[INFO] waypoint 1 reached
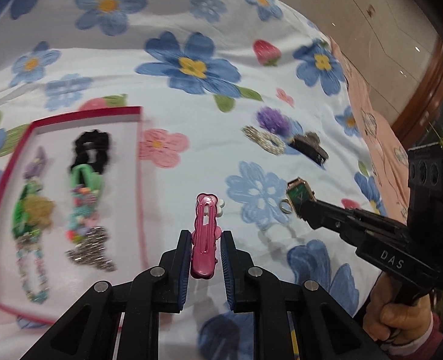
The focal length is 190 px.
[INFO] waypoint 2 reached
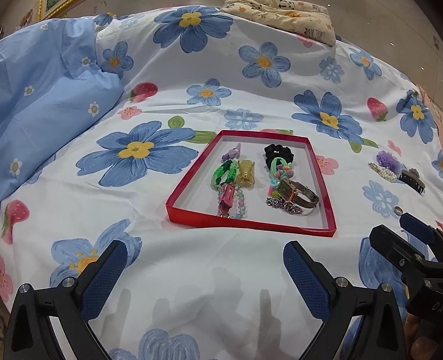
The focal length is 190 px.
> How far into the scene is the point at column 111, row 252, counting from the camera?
8.4 cm.
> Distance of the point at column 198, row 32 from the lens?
48.6 cm.
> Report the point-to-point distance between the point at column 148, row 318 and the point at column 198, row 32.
71.6 cm.
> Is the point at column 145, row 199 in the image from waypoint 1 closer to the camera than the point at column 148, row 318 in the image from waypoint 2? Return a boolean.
False
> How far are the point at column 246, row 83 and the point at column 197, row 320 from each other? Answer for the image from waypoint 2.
63.9 cm.
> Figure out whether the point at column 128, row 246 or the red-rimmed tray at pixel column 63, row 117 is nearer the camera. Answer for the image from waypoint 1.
The point at column 128, row 246.
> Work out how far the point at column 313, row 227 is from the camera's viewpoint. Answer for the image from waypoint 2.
22.0 cm.
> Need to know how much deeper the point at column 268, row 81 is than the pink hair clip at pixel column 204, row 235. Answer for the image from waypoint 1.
43.3 cm.
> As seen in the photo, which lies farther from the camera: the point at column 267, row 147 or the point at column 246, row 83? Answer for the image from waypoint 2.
The point at column 246, row 83.
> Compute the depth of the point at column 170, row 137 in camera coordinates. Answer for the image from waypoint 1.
27.1 cm.
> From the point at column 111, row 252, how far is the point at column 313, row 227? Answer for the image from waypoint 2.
22.9 cm.
